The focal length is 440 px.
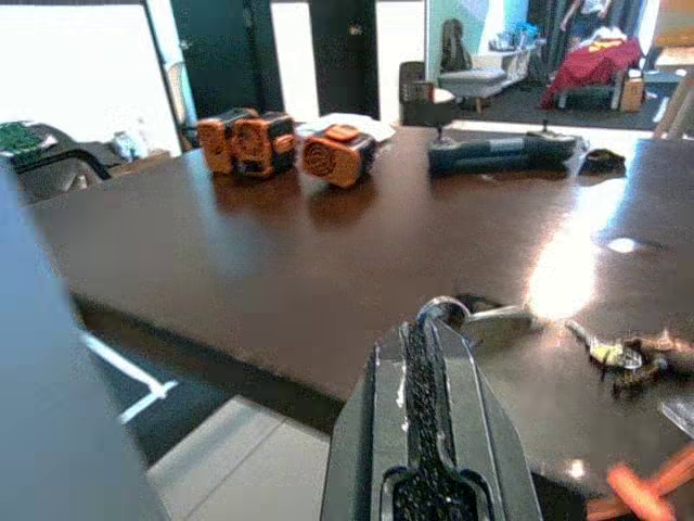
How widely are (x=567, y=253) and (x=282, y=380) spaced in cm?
28.2

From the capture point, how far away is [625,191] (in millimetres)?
534

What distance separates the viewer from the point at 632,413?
0.238 metres

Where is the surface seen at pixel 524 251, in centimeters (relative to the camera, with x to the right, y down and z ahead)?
(16.4, -0.8, 41.6)

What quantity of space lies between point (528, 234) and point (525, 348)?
18.7 centimetres

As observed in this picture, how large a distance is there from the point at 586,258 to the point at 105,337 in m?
0.445

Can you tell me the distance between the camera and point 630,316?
313mm

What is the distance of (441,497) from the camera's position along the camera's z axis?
0.065 metres

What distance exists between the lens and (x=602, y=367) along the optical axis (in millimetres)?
270

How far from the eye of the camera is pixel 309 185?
0.656 m

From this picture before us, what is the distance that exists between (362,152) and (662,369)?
454mm

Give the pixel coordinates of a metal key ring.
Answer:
(438,306)

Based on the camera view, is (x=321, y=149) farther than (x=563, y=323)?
Yes

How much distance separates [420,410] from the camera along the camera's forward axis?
0.256 feet

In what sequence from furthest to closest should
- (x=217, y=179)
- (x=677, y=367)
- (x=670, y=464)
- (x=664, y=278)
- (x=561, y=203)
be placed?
1. (x=217, y=179)
2. (x=561, y=203)
3. (x=664, y=278)
4. (x=677, y=367)
5. (x=670, y=464)

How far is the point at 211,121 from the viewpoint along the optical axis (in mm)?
708

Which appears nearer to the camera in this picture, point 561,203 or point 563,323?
point 563,323

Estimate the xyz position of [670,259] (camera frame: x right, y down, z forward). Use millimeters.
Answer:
(278, 0, 382)
